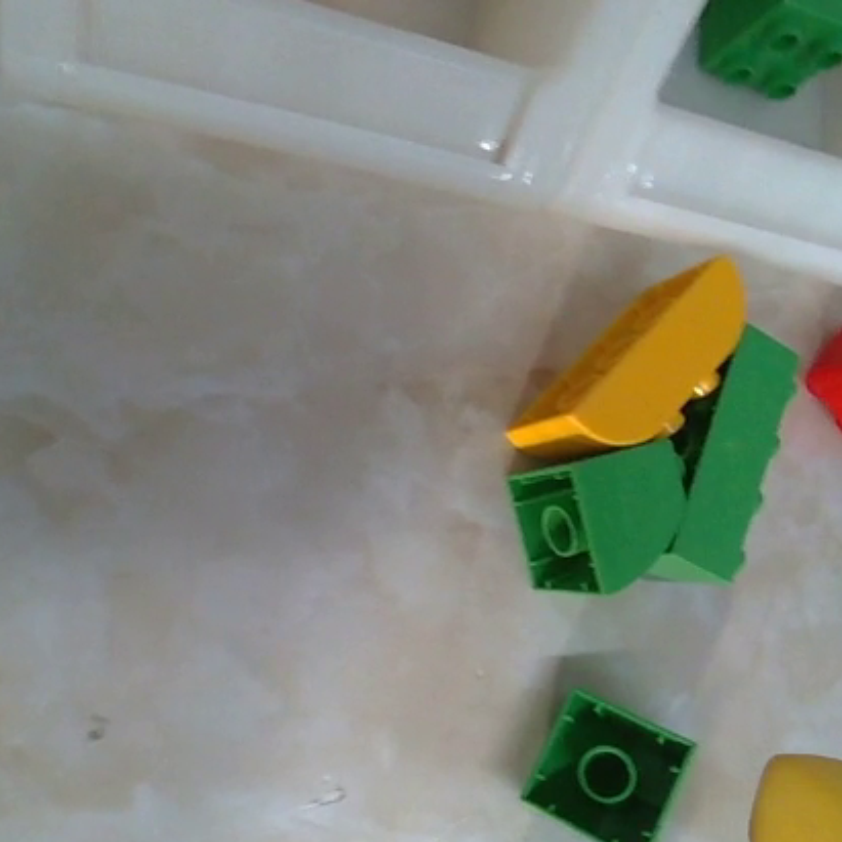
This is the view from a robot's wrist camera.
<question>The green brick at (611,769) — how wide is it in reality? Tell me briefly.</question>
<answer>It measures about 3.1 cm.</answer>
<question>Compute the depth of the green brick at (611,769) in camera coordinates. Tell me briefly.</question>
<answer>19.7 cm from the camera.</answer>
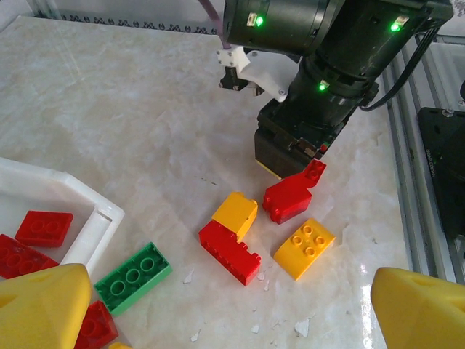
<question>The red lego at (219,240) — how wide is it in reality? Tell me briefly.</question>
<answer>It measures about 2.7 cm.</answer>
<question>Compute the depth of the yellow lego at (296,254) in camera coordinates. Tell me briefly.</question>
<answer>27.7 cm from the camera.</answer>
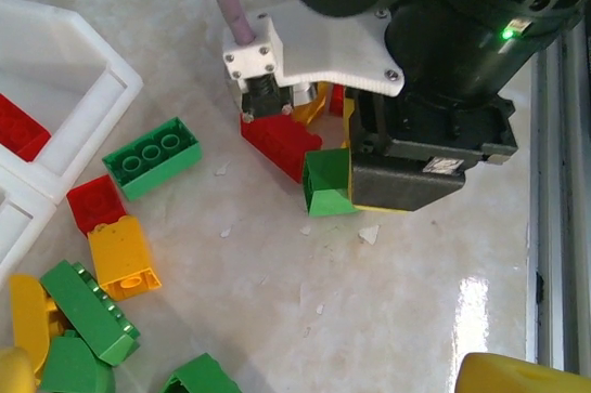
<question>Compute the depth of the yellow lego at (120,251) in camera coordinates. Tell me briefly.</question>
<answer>25.8 cm from the camera.</answer>
